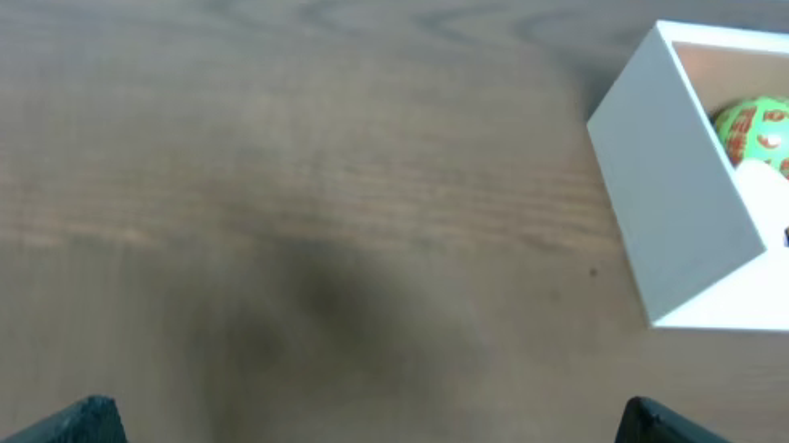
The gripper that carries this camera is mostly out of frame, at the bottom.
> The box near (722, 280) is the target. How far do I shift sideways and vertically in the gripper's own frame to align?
20.1 centimeters to the right; 7.3 centimeters down
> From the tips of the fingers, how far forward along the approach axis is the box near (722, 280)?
17.8 centimeters
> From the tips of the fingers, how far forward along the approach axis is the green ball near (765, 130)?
30.5 centimeters
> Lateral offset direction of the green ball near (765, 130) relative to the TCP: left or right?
Right
